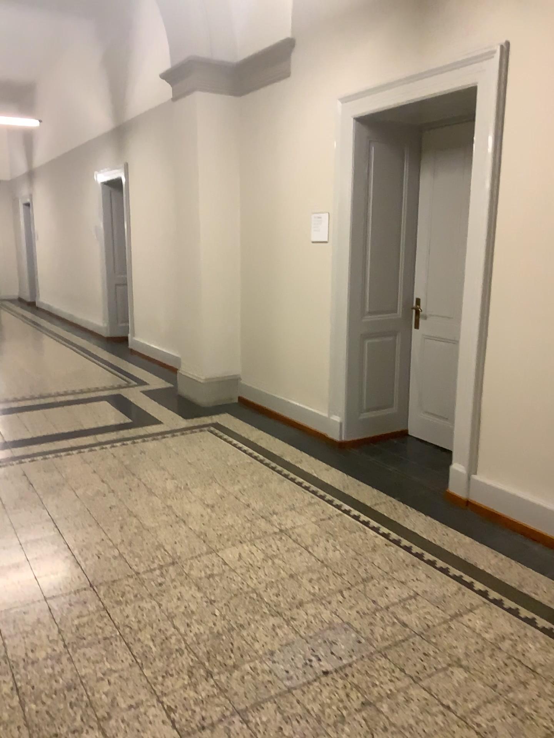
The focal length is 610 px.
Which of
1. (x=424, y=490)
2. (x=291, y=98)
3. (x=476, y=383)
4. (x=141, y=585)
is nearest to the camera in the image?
(x=141, y=585)

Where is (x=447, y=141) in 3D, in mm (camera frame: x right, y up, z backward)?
(1196, 1534, -4289)

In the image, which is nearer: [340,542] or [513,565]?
[513,565]

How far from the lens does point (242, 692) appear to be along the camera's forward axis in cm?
210

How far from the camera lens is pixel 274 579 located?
9.11 ft

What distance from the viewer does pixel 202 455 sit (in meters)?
4.40

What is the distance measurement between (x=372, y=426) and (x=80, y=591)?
8.69 feet

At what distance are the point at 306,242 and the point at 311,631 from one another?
3080mm

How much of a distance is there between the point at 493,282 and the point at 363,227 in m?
1.35

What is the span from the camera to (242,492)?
375 cm

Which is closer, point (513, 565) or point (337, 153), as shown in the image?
point (513, 565)

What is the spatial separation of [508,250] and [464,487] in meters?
1.37

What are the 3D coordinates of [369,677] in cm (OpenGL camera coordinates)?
(33, -112, -217)

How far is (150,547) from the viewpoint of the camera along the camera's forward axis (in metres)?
3.05

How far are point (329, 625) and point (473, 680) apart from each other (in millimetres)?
570

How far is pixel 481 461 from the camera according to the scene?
350cm

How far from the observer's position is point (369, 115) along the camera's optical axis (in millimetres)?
4105

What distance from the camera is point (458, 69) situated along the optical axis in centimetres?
333

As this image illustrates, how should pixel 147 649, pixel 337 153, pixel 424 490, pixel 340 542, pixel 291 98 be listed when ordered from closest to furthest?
pixel 147 649, pixel 340 542, pixel 424 490, pixel 337 153, pixel 291 98

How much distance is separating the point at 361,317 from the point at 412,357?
22.4 inches

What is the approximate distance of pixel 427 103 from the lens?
3768 mm

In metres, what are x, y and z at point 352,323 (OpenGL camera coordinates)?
(0.56, 0.28, -4.48)
